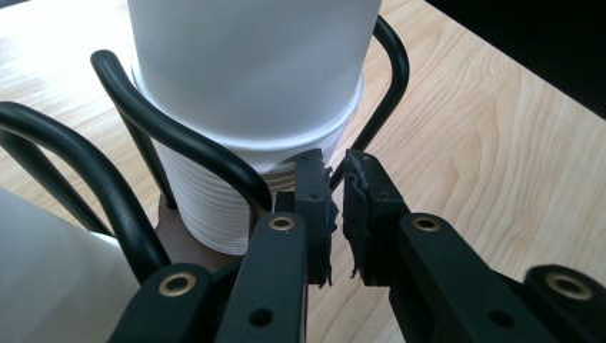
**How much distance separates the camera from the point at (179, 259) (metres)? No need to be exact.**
That's 0.17 metres.

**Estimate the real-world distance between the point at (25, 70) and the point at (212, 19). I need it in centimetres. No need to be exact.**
That's roughly 25 centimetres.

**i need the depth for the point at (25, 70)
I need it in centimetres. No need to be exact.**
Depth: 22 centimetres.

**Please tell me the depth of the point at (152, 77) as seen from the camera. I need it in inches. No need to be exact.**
Somewhere near 3 inches.

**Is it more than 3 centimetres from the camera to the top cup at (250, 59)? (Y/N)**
Y

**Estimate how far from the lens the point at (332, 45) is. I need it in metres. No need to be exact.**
Close to 0.07 metres.

